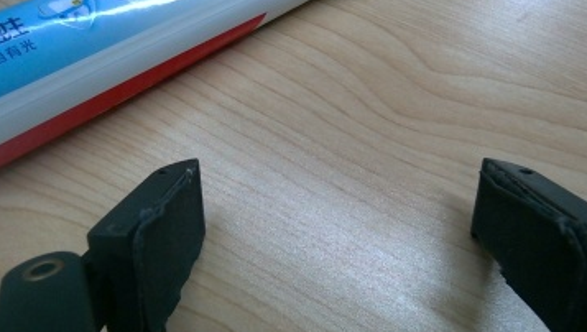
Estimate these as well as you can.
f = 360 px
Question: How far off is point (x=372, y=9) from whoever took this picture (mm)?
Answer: About 147 mm.

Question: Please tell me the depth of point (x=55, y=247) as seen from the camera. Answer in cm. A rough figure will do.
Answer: About 11 cm.

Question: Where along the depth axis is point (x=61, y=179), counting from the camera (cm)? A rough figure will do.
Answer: About 12 cm.

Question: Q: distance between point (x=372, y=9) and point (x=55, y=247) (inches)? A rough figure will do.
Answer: About 6 in.

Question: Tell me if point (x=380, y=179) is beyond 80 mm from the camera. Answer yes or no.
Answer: Yes.

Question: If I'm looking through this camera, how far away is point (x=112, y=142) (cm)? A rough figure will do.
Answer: About 12 cm.

